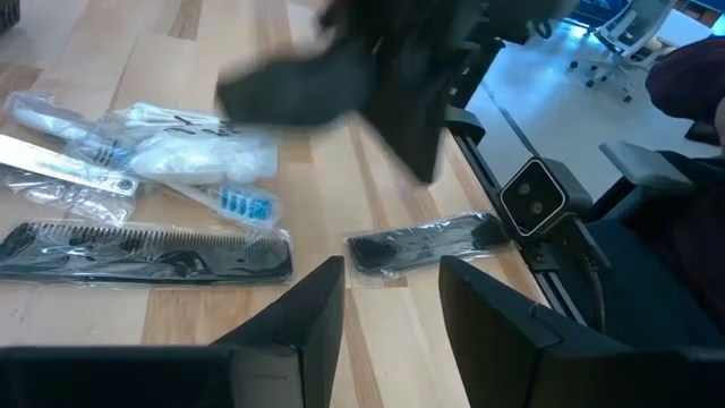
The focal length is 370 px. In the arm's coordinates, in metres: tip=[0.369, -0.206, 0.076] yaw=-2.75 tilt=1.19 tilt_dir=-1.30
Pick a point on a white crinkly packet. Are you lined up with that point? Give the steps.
White crinkly packet: pixel (198, 156)
Where the gripper would land if it went straight down: (332, 385)
Offset right in the image ~ -0.091 m
Offset up in the image ~ 0.106 m
Image right, in the arm's axes = (cos(yaw), sin(yaw)) = (cos(-2.75), sin(-2.75)) = (-0.924, -0.382)
Image up, in the arm's axes = (-sin(yaw), cos(yaw)) = (0.382, -0.924)
Move = offset right * image right + offset up * image up = -0.091 * (-0.924, -0.382) + 0.106 * (0.382, -0.924) = (0.125, -0.063) m
Target = tip + move = (0.369, -0.206) + (0.125, -0.063) = (0.494, -0.269) m
Length of the move = sqrt(0.125**2 + (-0.063)**2) = 0.140 m
Lined up (within 0.02 m)? 0.140 >= 0.02, so no
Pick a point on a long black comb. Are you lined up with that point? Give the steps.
Long black comb: pixel (142, 252)
Where the gripper would land if it went straight down: (332, 385)
Offset right in the image ~ -0.101 m
Offset up in the image ~ 0.051 m
Image right, in the arm's axes = (cos(yaw), sin(yaw)) = (cos(-2.75), sin(-2.75)) = (-0.924, -0.382)
Image up, in the arm's axes = (-sin(yaw), cos(yaw)) = (0.382, -0.924)
Move = offset right * image right + offset up * image up = -0.101 * (-0.924, -0.382) + 0.051 * (0.382, -0.924) = (0.113, -0.009) m
Target = tip + move = (0.369, -0.206) + (0.113, -0.009) = (0.482, -0.215) m
Length of the move = sqrt(0.113**2 + (-0.009)**2) = 0.113 m
Lined up (within 0.02 m)? 0.113 >= 0.02, so no
